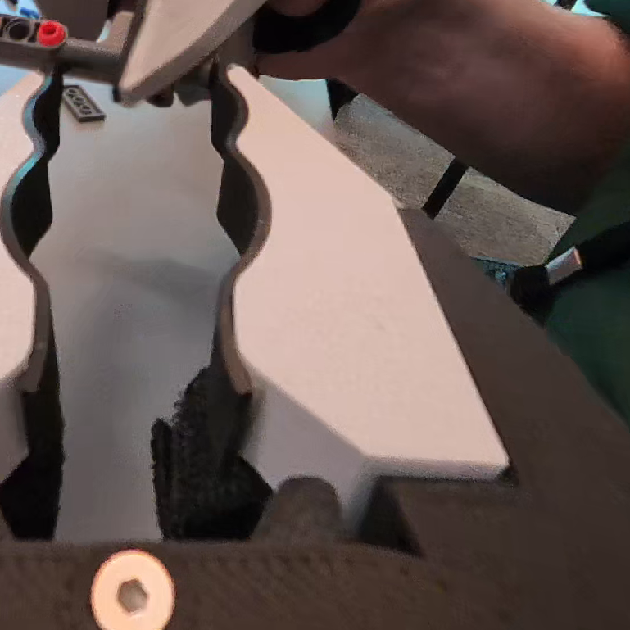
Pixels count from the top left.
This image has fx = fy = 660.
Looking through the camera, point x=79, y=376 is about 213 millimeters away.
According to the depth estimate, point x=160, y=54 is 113 millimeters from the camera.
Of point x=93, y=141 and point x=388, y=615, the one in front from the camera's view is point x=388, y=615.
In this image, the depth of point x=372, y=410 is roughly 75 millimeters.
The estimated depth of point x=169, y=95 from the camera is 139 millimeters.
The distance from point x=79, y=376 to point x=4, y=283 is 145 millimeters.
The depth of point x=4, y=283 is 76 millimeters.
